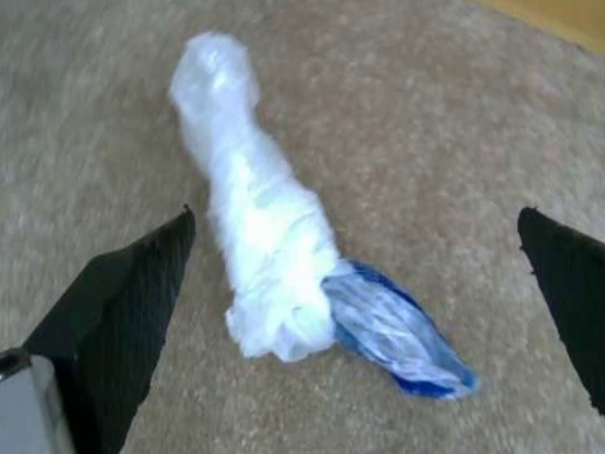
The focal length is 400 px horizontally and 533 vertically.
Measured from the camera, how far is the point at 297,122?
24.3 centimetres

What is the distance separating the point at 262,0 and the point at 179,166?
0.102 meters

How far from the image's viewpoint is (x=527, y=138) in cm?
25.3

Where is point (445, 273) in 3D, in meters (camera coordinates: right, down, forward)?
(0.083, 0.020, 0.226)

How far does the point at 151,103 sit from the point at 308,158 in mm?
96

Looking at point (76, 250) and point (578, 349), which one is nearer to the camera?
point (578, 349)

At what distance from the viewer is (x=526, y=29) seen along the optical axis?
27.5cm

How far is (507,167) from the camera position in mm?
247

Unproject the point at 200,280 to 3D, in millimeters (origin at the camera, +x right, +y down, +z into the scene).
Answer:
(-54, 22, 217)

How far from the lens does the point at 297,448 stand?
0.653ft

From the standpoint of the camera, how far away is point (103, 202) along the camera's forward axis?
223 mm

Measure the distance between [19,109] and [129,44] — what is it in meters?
0.066

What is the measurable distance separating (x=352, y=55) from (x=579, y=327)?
7.84 inches

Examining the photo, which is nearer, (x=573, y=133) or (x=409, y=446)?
(x=409, y=446)

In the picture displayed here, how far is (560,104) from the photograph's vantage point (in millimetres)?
262

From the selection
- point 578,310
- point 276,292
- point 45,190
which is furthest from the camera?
point 45,190

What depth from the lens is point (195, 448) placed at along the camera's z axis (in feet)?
0.644
